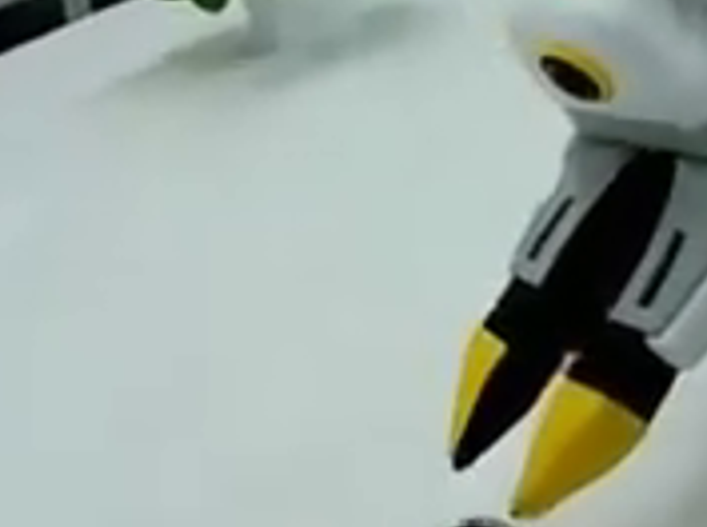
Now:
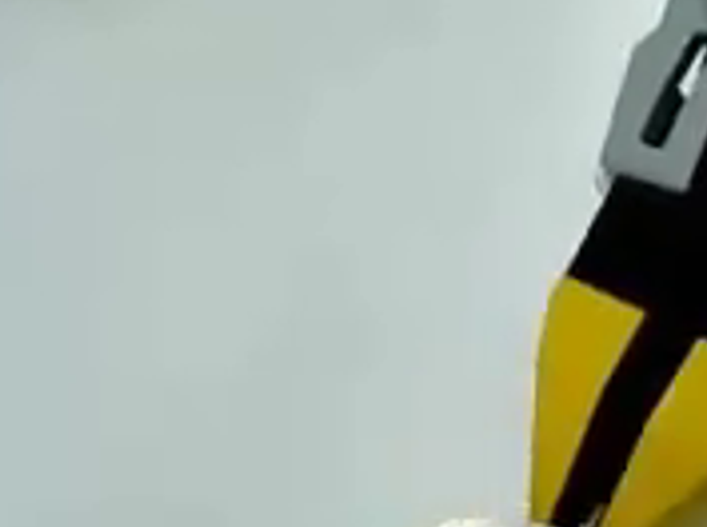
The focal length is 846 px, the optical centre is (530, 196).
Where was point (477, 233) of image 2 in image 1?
hidden
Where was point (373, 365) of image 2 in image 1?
[412, 429]
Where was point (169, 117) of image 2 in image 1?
[274, 259]
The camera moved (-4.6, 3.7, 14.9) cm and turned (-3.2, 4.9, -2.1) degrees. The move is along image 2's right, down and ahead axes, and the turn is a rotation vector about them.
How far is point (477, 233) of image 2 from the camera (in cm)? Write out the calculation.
In image 1: hidden, so can't triangulate
Estimated depth ~ 25.5 cm
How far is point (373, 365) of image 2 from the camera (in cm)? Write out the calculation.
In image 1: (412, 429)
Lens distortion: too large to triangulate
Estimated depth ~ 20.1 cm
